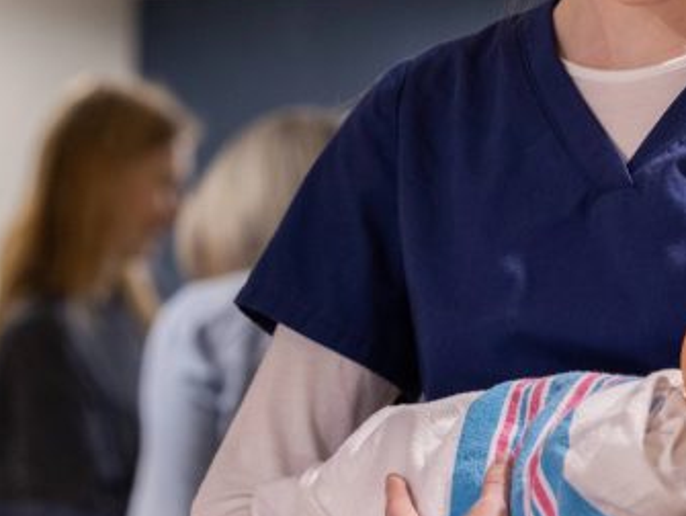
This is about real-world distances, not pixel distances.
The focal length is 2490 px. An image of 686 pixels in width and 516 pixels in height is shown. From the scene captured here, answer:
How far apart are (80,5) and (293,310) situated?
6.36 meters

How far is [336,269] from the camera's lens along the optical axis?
1460mm

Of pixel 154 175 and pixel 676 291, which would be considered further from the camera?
pixel 154 175

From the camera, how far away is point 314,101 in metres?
7.39

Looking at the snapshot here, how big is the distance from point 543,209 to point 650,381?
0.17 m

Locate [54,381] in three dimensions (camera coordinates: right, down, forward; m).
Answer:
(-0.56, 0.24, 4.84)

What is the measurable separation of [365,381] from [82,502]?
4.31 m

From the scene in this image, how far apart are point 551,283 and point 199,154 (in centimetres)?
621

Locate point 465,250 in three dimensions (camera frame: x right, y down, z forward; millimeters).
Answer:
(68, -4, 1382)

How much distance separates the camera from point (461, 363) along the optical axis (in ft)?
4.49

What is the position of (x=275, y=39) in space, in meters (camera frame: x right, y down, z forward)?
(-0.20, -0.66, 7.54)

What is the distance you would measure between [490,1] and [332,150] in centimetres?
575

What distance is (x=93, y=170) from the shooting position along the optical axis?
15.7 feet

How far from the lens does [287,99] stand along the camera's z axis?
7.48 meters

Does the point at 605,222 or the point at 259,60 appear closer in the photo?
the point at 605,222

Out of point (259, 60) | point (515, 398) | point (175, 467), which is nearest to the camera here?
point (515, 398)

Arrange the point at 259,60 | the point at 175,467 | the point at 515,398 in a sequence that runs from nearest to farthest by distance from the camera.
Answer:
1. the point at 515,398
2. the point at 175,467
3. the point at 259,60

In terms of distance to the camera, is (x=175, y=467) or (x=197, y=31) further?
(x=197, y=31)

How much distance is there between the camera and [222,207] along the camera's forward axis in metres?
4.63

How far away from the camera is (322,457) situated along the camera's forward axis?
57.2 inches

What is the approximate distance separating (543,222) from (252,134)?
3.22 metres

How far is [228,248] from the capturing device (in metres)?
4.61

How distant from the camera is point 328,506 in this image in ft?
4.43
